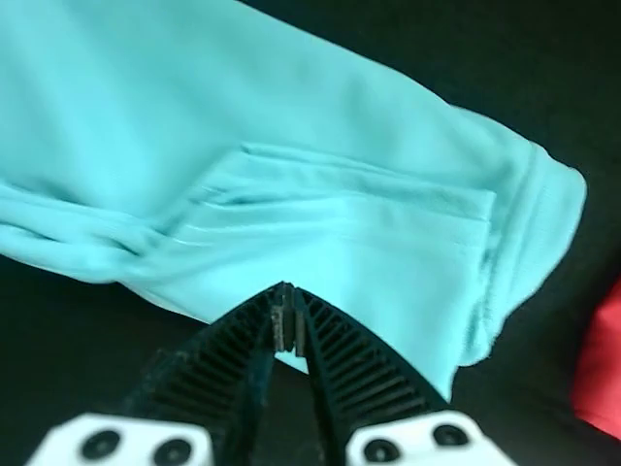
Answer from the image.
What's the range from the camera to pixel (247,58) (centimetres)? 17.7cm
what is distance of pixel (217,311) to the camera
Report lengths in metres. 0.171m
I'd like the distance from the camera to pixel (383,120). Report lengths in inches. 6.7in
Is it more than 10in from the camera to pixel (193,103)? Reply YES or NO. NO
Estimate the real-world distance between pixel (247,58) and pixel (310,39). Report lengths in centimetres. 2.6cm
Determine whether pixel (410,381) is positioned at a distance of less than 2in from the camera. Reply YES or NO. NO
